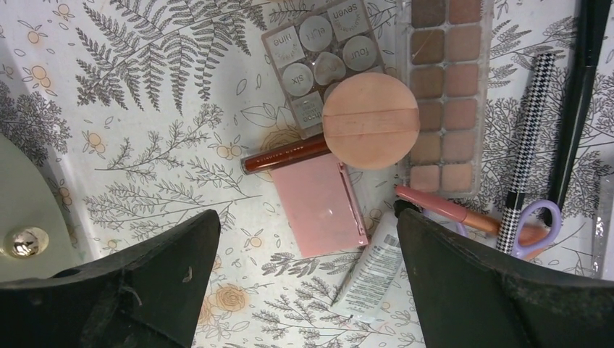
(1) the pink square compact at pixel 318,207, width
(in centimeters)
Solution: 5.3 cm
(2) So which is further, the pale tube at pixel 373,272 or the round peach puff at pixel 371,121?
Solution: the pale tube
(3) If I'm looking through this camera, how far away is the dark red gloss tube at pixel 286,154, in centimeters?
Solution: 21.5 cm
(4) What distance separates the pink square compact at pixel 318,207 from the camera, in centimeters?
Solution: 22.5 cm
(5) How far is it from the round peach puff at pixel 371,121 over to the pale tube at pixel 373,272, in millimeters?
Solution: 112 mm
